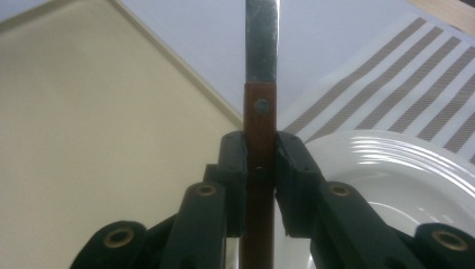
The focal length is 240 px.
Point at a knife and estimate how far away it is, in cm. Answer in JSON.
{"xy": [260, 84], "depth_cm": 9.3}
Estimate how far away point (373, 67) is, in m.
0.278
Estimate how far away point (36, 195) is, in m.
0.210
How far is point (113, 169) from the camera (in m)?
0.220
